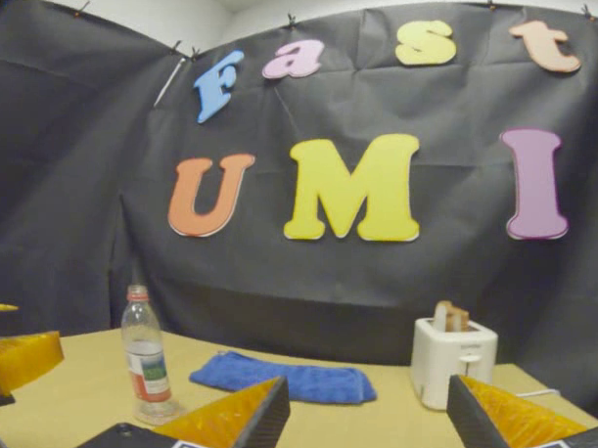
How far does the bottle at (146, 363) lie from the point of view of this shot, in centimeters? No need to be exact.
36
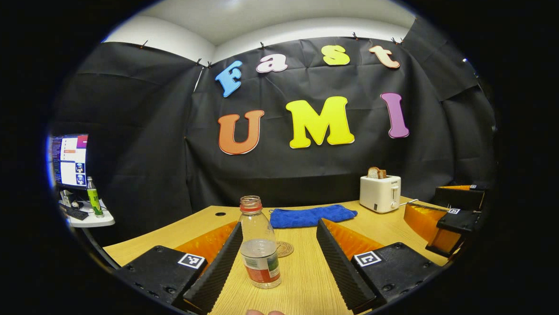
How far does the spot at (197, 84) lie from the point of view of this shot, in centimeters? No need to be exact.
95
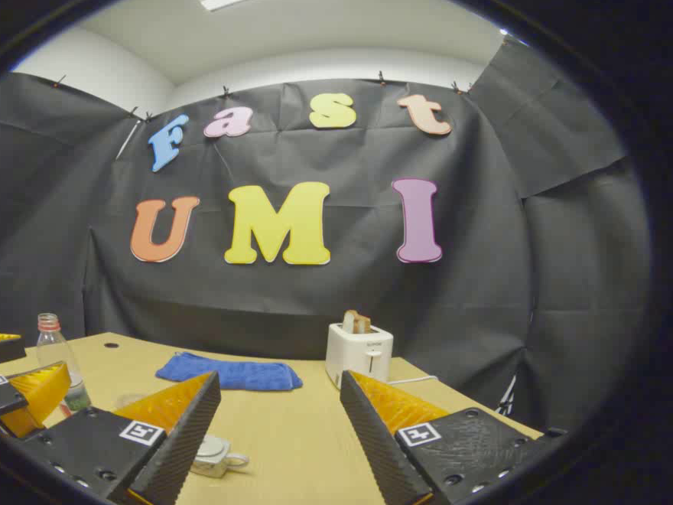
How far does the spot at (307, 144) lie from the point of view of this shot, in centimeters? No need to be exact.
86
